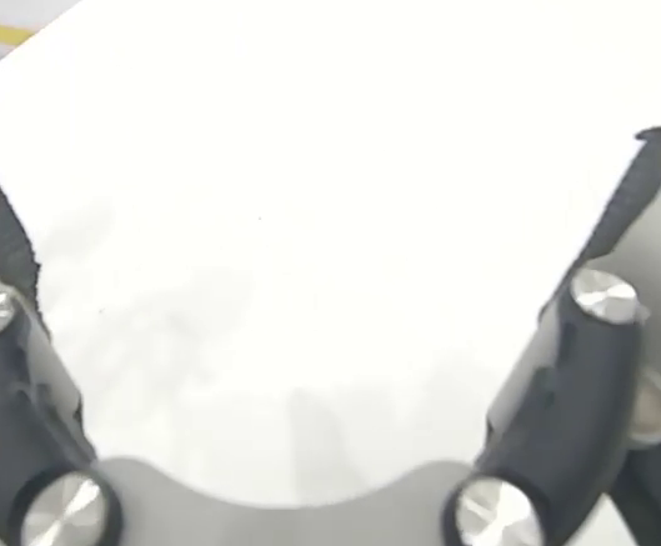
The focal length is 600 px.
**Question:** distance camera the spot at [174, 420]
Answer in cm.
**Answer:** It's about 24.5 centimetres away.

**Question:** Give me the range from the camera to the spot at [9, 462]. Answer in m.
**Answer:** Roughly 0.073 metres from the viewpoint.

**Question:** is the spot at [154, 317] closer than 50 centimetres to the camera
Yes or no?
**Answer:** Yes.

